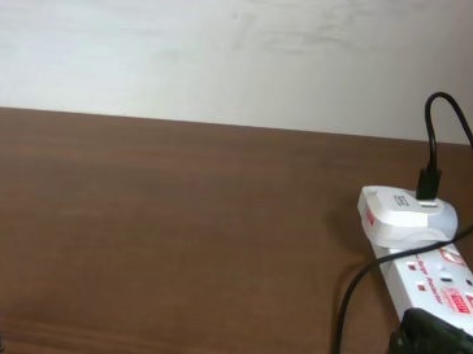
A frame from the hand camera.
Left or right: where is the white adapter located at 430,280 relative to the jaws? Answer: I'm going with right.
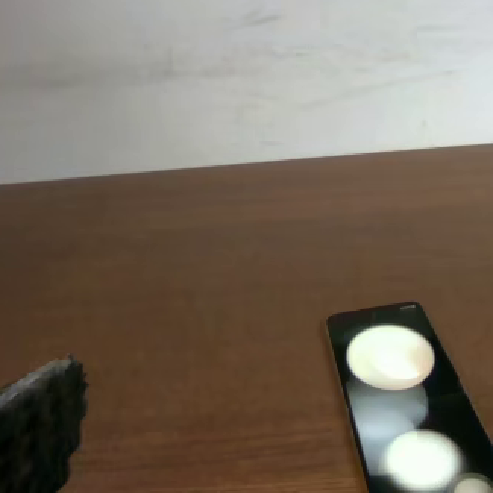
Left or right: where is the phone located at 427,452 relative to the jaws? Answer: I'm going with right.
